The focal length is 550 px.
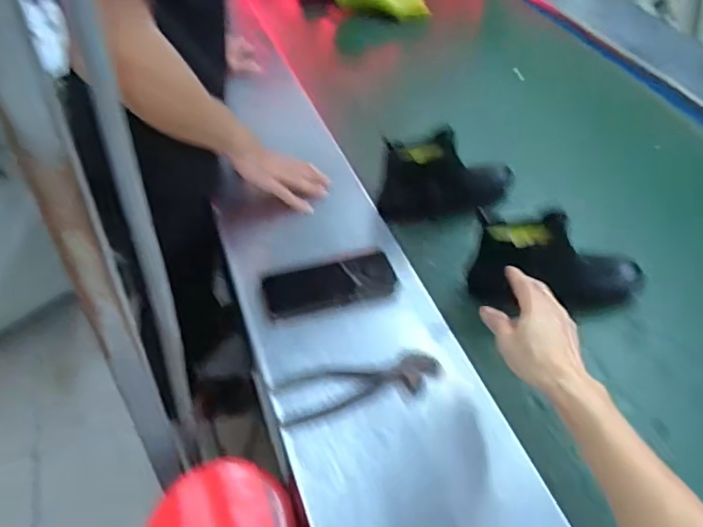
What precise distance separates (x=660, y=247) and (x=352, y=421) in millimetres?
707

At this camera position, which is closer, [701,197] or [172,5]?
[172,5]

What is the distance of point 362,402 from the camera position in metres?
0.61

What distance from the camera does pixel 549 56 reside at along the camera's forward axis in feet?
4.03

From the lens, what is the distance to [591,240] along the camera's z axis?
41.40 inches

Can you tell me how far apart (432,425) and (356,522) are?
12.8 cm

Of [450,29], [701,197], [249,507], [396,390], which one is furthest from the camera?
[450,29]

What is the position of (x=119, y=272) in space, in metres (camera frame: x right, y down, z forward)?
(-0.184, 0.007, 0.445)

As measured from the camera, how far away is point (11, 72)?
30.1 cm

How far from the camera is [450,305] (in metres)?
0.74

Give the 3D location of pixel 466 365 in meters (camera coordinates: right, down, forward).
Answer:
(0.134, 0.118, 0.651)

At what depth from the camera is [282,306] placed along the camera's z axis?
0.71 meters

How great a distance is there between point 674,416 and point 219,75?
966 millimetres

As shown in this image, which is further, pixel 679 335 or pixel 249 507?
pixel 679 335

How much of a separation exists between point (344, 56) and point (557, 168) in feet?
2.09

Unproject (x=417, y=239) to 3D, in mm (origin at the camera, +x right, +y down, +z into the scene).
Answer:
(99, -37, 828)

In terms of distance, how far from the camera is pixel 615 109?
39.85 inches

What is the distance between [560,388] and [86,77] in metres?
0.41

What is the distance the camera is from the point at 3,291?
142.7 cm

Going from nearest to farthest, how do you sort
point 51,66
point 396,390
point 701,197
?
point 51,66
point 396,390
point 701,197

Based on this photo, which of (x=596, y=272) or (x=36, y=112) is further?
(x=596, y=272)

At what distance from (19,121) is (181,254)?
72.1 cm

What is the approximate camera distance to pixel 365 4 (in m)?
1.34
